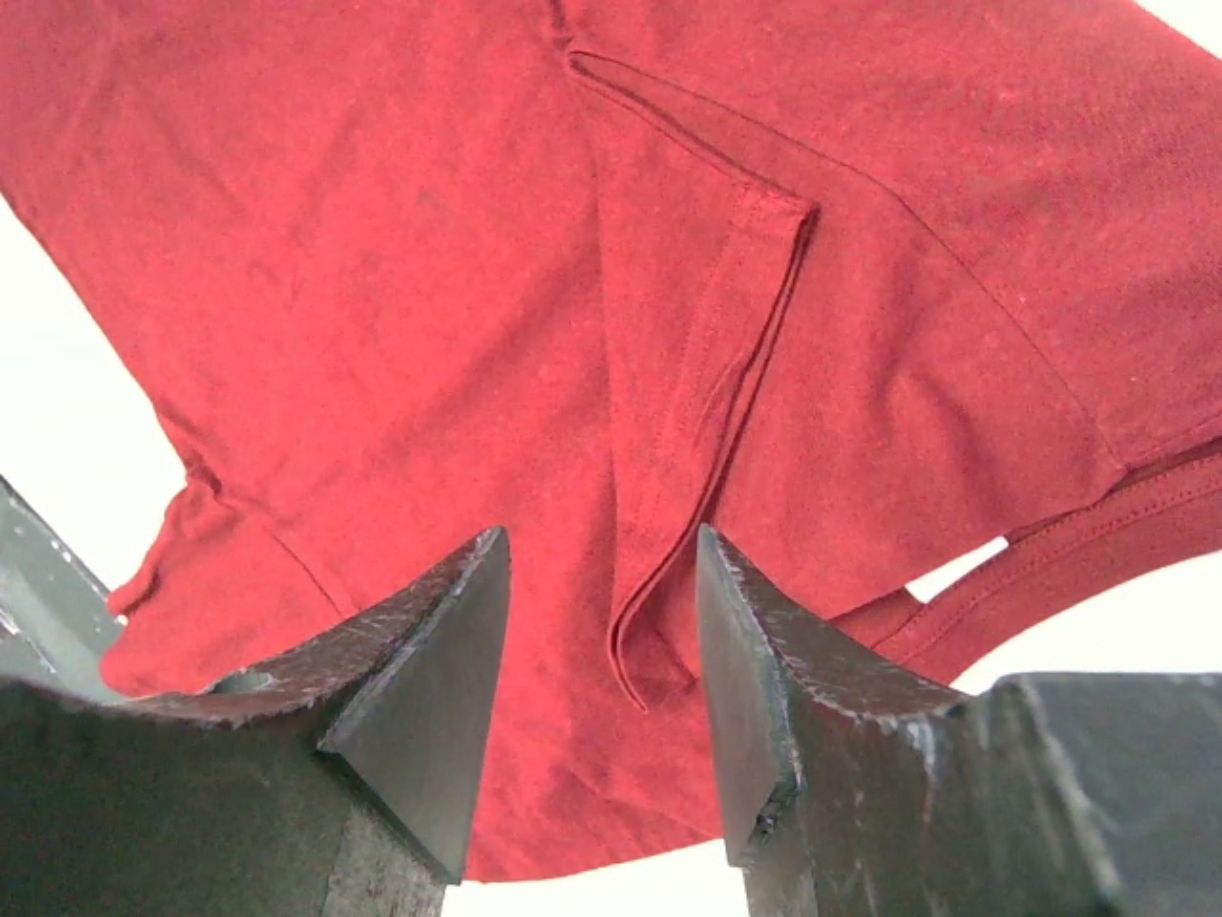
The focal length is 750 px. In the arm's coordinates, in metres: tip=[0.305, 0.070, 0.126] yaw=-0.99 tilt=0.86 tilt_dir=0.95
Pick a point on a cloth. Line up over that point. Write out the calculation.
Cloth: pixel (837, 281)
Going straight down, the gripper lands at: (743, 481)
Gap right in the picture ≈ 0.029 m
Gap up in the picture ≈ 0.065 m
Picture right, in the arm's axes = (cos(yaw), sin(yaw)) = (cos(-0.99), sin(-0.99)) = (0.549, -0.836)
Picture up, in the arm's axes = (-sin(yaw), cos(yaw)) = (0.836, 0.549)
Move = gap right × picture right + gap up × picture up = 0.029 × (0.549, -0.836) + 0.065 × (0.836, 0.549) = (0.070, 0.011) m
Goal = tip + move = (0.305, 0.070) + (0.070, 0.011) = (0.375, 0.081) m
Length of the move = √(0.070² + 0.011²) = 0.071 m
Lined up before the move (within 0.02 m)? 0.071 ≥ 0.02, so no
